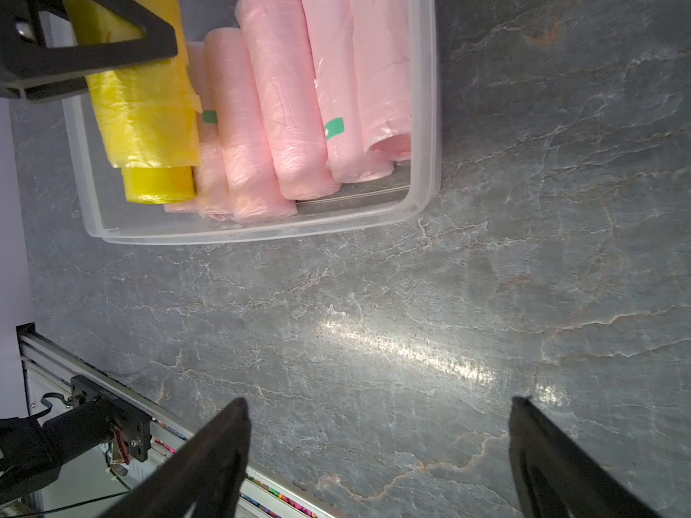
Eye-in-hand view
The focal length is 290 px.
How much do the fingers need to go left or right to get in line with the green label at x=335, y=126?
Left: 2.9 cm
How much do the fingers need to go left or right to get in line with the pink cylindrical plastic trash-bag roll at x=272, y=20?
Left: 7.4 cm
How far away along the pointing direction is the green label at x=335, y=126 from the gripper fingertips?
About 15.0 cm
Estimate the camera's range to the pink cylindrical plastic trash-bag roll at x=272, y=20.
About 20.0 cm
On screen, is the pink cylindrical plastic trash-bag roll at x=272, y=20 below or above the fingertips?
Above
